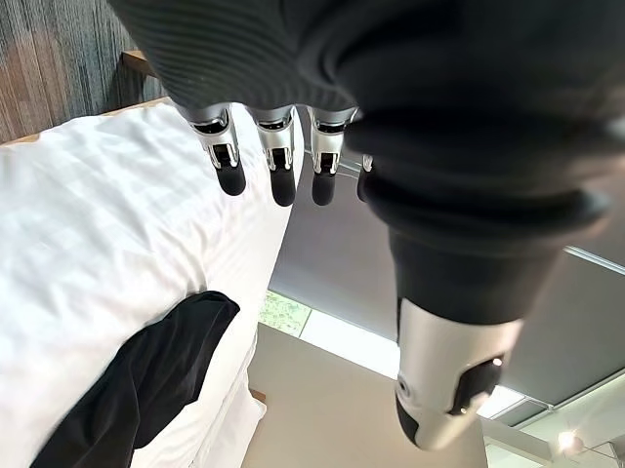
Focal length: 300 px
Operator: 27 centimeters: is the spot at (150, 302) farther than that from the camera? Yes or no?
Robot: Yes
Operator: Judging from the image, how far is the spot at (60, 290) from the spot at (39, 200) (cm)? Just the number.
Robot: 10.6
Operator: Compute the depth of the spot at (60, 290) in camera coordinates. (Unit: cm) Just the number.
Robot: 29.8
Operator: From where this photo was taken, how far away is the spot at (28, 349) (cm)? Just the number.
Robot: 26.4
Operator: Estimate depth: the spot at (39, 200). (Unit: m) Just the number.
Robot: 0.325
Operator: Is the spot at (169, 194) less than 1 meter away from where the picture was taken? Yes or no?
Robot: Yes
